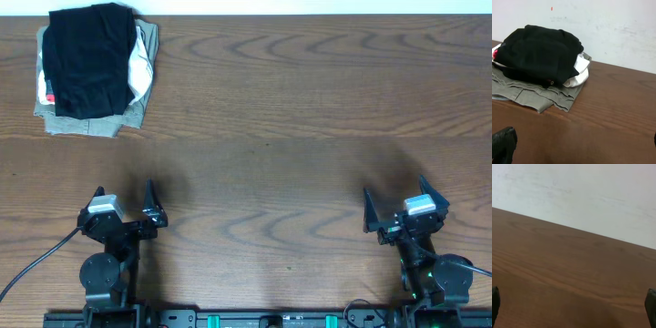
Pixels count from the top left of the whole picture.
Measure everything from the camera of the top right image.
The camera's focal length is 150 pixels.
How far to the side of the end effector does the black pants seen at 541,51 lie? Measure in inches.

left by 3.7 inches

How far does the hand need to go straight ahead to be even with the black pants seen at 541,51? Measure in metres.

0.227 metres

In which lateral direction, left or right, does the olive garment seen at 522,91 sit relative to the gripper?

left

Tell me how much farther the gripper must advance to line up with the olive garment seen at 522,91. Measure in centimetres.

21.4 centimetres

